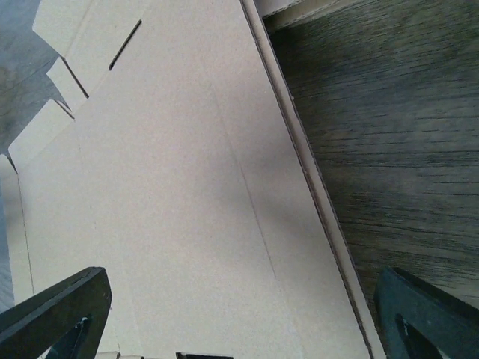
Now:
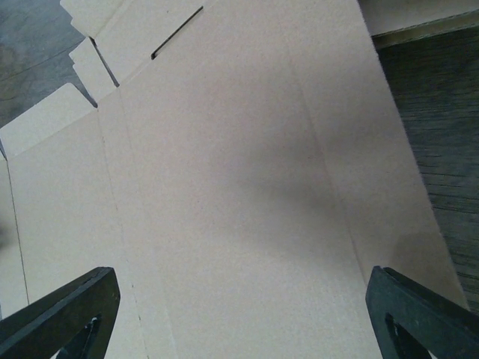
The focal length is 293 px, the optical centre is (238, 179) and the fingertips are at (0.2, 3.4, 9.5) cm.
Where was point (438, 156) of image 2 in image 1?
[385, 115]
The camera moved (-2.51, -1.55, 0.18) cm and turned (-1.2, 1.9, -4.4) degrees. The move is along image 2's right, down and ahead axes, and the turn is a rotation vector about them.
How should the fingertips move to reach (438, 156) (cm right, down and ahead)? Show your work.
Match in image 1: (385, 115)
Lens distortion: small
Without the rotation = (385, 115) rotated by (1.2, -1.9, 4.4) degrees = (378, 121)
Disparity in x = 378 - 438 = -60 px
Pixels from centre = 378 - 238 = 140 px
Depth = (focal length · move right - pixels from centre · move ahead) / disparity = (293 · (-2.51) - 140 · 0.18) / (-60) = (-735.43 - 25.2) / (-60) = -760.63 / (-60) = 12.7 cm
Right of the camera = (x - centre x) · depth / focal length = (438 - 238) · 12.7 / 293 = 8.7 cm
Down from the camera = (y - centre y) · depth / focal length = (156 - 179) · 12.7 / 293 = -1.0 cm
From the fingertips = (right, down, depth) - fingertips = (8.7, -1.0, 12.7) - (0.2, 3.4, 9.5) = (8.5, -4.4, 3.2) cm
Between the fingers? no
